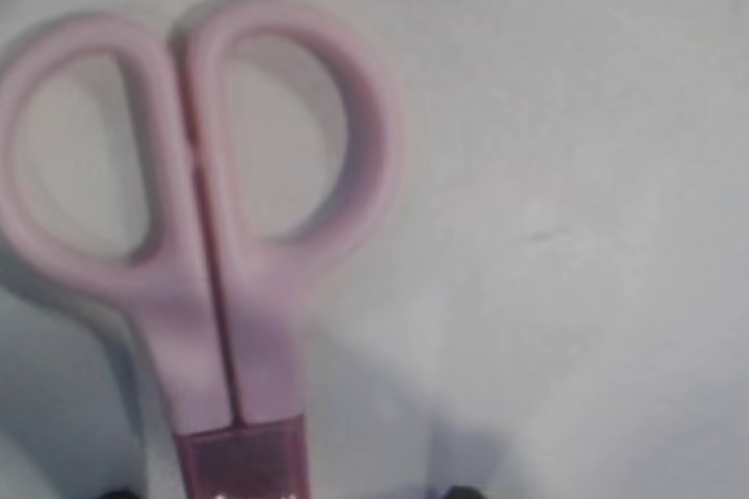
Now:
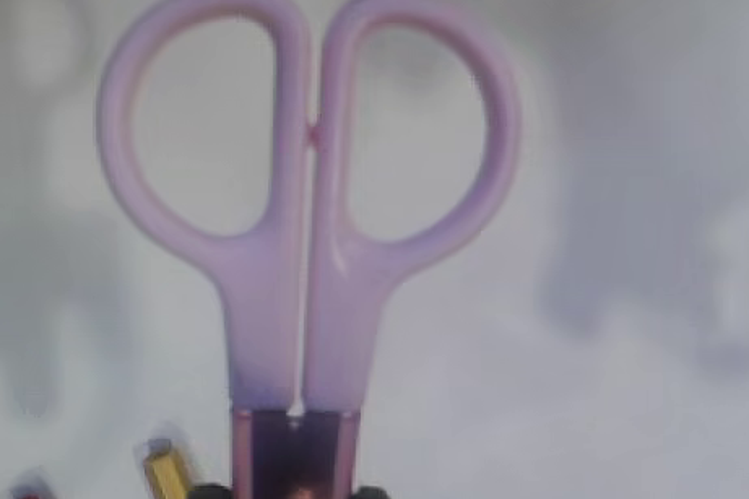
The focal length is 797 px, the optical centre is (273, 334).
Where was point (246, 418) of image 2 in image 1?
moved
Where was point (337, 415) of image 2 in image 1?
moved
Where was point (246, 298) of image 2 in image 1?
moved
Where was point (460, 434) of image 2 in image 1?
out of view
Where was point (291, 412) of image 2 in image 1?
moved
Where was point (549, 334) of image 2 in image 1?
out of view
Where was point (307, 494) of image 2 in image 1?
moved
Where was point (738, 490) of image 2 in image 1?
out of view
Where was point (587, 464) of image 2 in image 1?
out of view
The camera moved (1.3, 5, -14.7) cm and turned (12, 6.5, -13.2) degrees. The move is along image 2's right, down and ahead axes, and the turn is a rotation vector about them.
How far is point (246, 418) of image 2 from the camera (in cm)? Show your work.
In image 1: it moved, so can't triangulate
Depth ~ 11.1 cm
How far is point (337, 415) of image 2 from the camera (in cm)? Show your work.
In image 1: it moved, so can't triangulate
Depth ~ 11.0 cm
